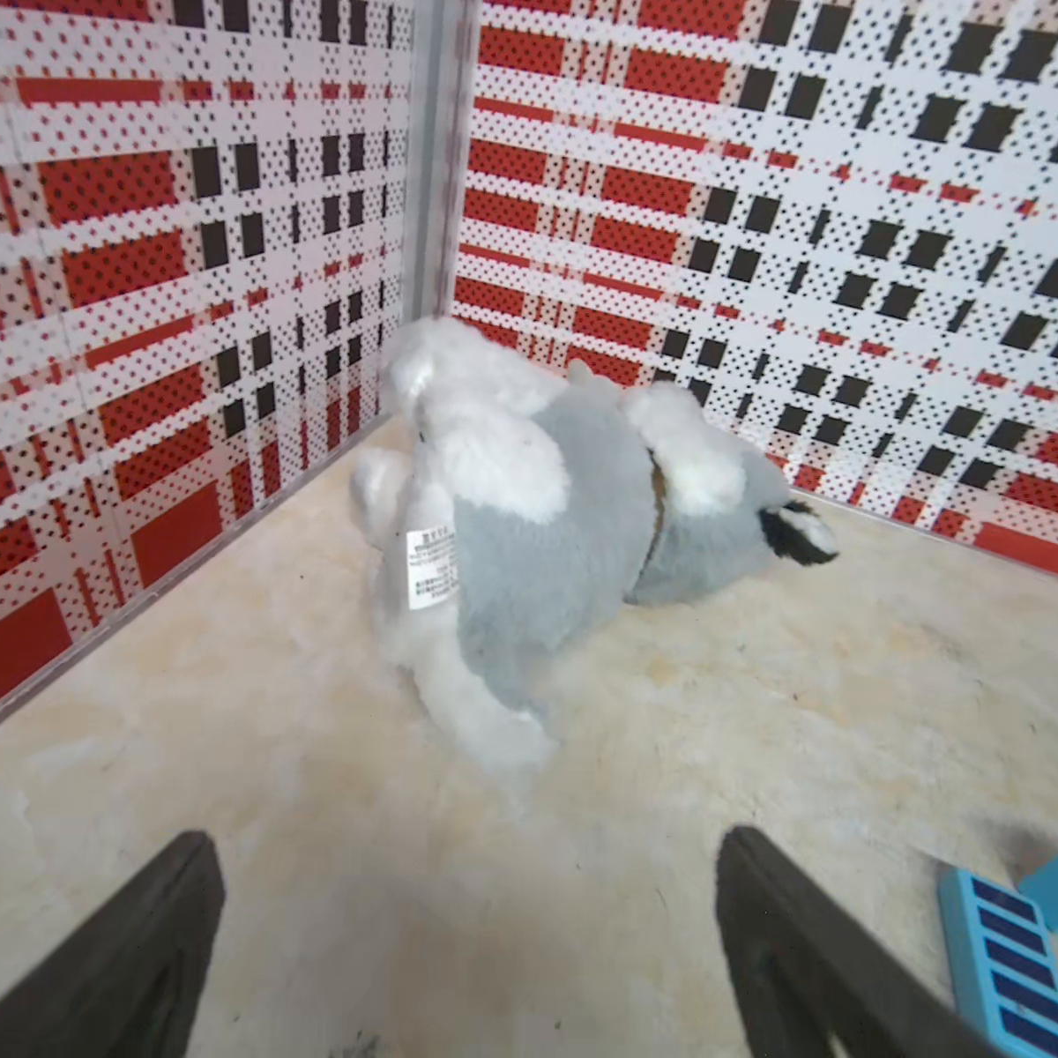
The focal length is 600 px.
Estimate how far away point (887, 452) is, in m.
0.486
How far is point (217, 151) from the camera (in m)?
0.312
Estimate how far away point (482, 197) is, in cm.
50.1
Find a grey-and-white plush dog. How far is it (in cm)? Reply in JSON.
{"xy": [523, 530], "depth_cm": 22.5}
